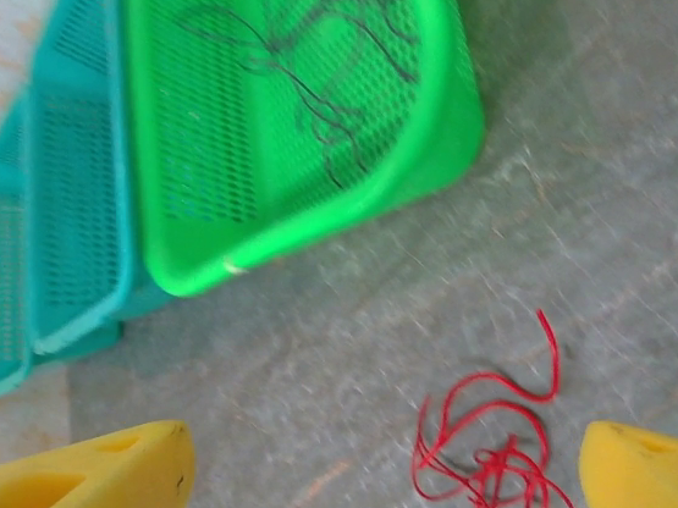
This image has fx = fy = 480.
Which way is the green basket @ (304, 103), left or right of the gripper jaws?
left
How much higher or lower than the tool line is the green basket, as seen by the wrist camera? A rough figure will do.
up 2cm
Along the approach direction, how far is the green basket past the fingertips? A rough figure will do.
31cm
